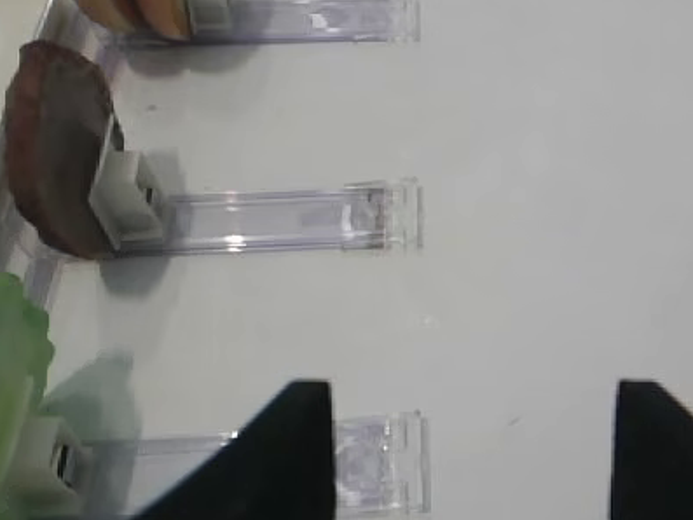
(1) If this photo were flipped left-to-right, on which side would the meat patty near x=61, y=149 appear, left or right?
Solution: right
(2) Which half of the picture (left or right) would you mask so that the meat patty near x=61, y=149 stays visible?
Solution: right
